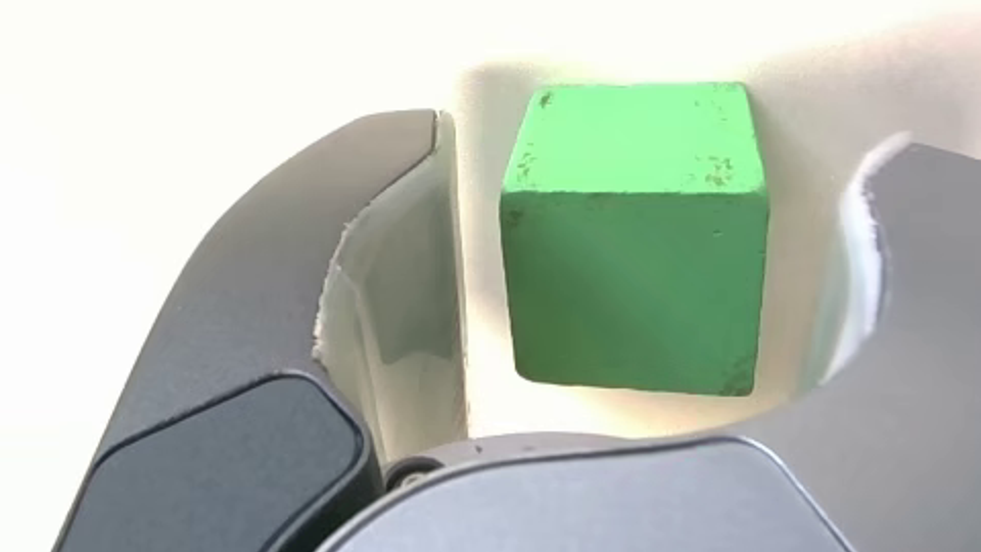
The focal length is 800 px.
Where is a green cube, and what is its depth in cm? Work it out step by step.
Pixel: (636, 201)
Edge pixels: (501, 239), (765, 239)
Size in the image = 765 - 501 = 264 px
Actual size ≈ 3.7 cm
Depth = focal length × actual size / size in the image = 800 × 3.7 / 264 = 11.2 cm
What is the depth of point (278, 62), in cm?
16.7
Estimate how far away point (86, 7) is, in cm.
17.1
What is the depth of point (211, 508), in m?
0.064
